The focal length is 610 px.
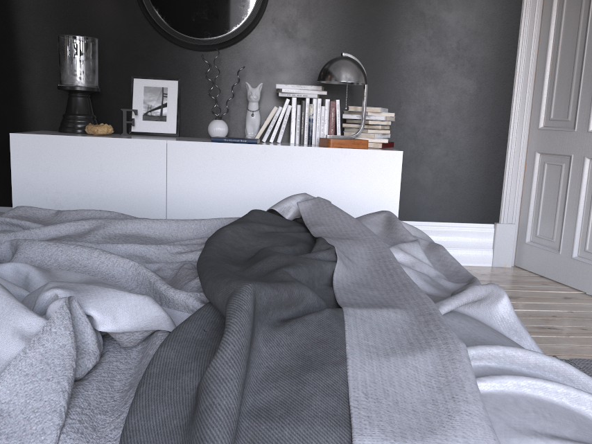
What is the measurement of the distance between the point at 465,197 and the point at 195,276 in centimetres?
354

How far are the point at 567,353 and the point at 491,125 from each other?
6.89ft

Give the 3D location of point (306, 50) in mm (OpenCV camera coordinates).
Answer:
(77, -1221, 4379)

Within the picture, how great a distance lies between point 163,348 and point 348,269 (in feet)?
2.21

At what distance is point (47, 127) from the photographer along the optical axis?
14.4ft

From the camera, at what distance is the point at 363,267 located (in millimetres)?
1629

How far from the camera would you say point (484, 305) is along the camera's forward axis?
1483 millimetres

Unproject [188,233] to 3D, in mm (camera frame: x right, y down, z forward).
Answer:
(-349, 36, 2017)

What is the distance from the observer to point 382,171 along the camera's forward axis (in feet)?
12.8

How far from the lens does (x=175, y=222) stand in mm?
1999

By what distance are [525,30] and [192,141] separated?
2531mm

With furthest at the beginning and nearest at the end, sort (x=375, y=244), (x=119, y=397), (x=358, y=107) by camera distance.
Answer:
(x=358, y=107) > (x=375, y=244) > (x=119, y=397)

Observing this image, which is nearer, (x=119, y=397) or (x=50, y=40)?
(x=119, y=397)

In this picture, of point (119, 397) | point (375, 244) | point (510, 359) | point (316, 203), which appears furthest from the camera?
point (316, 203)

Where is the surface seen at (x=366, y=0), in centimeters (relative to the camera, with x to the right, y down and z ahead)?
(50, -157, 434)

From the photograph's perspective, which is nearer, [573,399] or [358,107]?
[573,399]

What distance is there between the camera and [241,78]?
4390 millimetres

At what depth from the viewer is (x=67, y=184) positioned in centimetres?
381

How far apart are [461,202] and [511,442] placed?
392 centimetres

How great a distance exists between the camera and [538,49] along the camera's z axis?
14.6ft

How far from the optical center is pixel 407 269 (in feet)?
5.63

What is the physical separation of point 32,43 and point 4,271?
3.45 metres
